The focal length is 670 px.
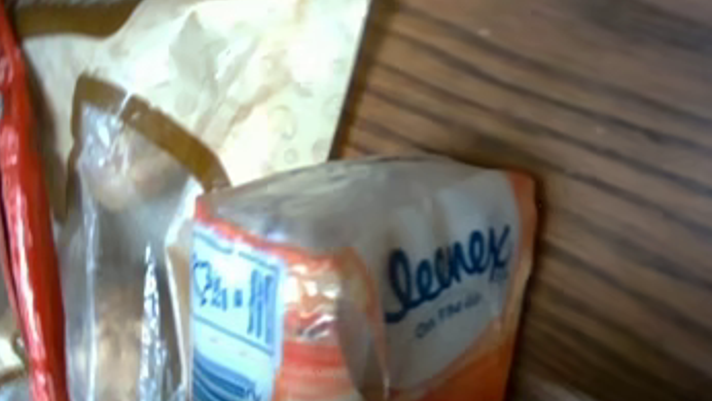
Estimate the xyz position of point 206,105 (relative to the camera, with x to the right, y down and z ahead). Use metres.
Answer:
(-0.028, -0.018, 0.122)

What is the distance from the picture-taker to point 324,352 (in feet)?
0.239

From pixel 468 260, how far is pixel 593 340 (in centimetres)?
2.8

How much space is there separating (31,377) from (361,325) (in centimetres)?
12.3

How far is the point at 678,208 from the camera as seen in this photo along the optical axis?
0.317ft

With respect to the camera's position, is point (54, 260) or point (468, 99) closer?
point (468, 99)

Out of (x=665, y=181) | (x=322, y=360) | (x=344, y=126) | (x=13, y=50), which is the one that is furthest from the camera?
(x=13, y=50)

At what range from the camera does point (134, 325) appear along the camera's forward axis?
13.9 cm

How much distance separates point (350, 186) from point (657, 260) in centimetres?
4.5

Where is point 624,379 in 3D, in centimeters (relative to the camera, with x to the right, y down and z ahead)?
(3.9, 2.7, 10.4)

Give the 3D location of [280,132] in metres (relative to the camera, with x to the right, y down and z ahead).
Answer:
(-0.014, -0.012, 0.123)

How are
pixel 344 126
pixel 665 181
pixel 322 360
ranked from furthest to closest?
pixel 344 126
pixel 665 181
pixel 322 360

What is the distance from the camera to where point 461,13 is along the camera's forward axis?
0.368ft

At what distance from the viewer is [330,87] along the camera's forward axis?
4.71 inches

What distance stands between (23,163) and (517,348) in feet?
0.390

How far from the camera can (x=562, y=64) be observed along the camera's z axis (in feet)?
0.340

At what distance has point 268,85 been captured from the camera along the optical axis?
0.390 feet

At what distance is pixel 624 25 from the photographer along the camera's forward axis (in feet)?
0.321

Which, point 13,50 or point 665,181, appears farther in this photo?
point 13,50

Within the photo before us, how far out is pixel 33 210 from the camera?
154 millimetres

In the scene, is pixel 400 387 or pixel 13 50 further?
pixel 13 50

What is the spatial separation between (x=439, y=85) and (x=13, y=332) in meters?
0.168

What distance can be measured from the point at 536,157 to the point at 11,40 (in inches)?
4.85
